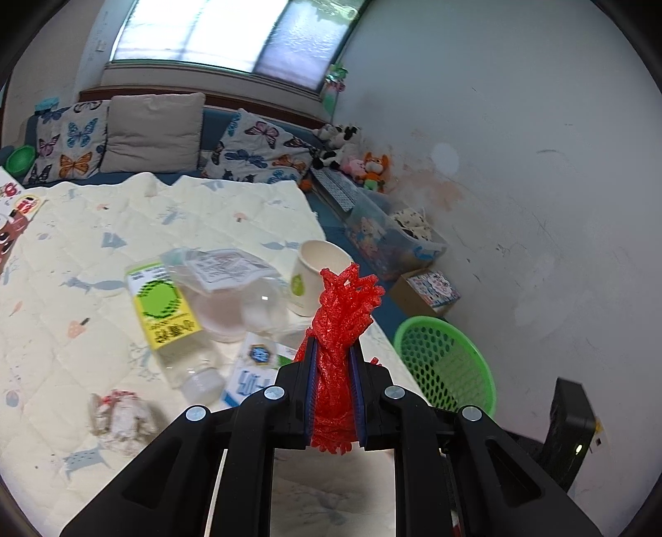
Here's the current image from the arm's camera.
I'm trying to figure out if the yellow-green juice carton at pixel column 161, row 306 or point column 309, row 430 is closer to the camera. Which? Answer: point column 309, row 430
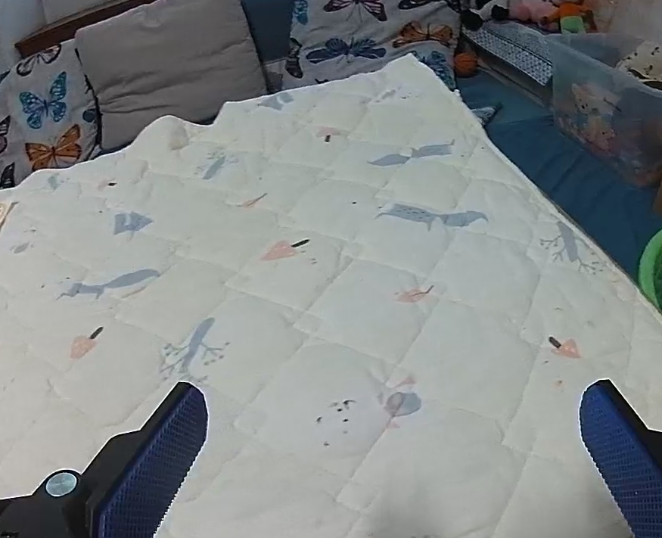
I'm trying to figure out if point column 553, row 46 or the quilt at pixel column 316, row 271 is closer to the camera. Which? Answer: the quilt at pixel column 316, row 271
